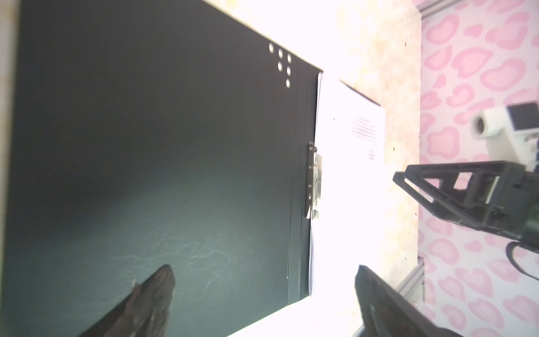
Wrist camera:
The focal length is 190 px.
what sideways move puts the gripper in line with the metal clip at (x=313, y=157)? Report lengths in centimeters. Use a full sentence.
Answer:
Centering the tool tip on the metal clip at (x=313, y=157) calls for a sideways translation of 7.4 centimeters to the right.
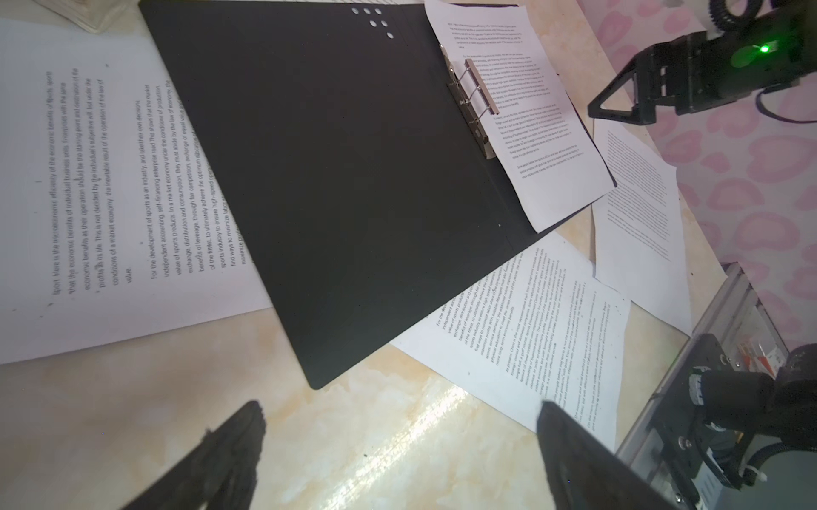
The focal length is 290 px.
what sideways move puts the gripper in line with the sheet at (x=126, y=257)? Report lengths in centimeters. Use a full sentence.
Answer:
Centering the tool tip on the sheet at (x=126, y=257) calls for a sideways translation of 17.0 centimeters to the left.
